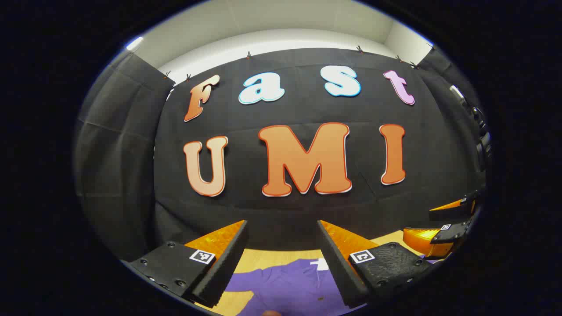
Input: depth from camera for pixel (x=291, y=193)
Use m. No need to be exact. Format: JSON
Output: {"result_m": 0.61}
Input: How far into the scene is pixel (x=244, y=88), counting from the camera, in m? No need to be exact. Format: JSON
Output: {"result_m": 0.72}
Input: i need the depth for pixel (x=337, y=198)
Use m. No need to be exact. Format: JSON
Output: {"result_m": 0.58}
Input: Would you say pixel (x=173, y=225) or pixel (x=233, y=242) is farther from the camera? Format: JSON
Output: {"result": "pixel (x=173, y=225)"}
Input: Camera-to-pixel (x=209, y=117) range, in m? No need to be exact. Format: JSON
Output: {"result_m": 0.74}
Input: What's the depth to pixel (x=265, y=74), in m? No need to be exact. Format: JSON
Output: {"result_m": 0.70}
Input: Taking depth into account, what's the distance between pixel (x=209, y=117) and pixel (x=337, y=198), in m? No need to be exact. Format: JSON
Output: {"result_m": 0.87}
